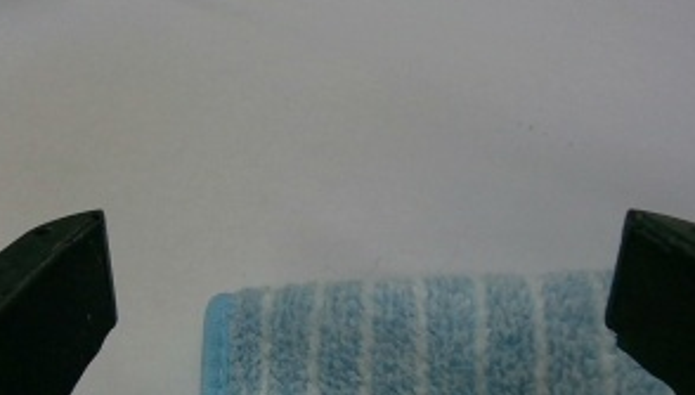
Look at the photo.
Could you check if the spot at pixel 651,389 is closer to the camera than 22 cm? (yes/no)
yes
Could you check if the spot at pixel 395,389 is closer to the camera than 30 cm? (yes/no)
yes
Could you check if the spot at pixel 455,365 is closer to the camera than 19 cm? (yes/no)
yes
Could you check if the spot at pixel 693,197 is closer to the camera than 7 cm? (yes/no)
no
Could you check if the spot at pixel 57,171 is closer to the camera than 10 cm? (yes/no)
no
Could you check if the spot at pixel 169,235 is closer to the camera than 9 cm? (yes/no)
no
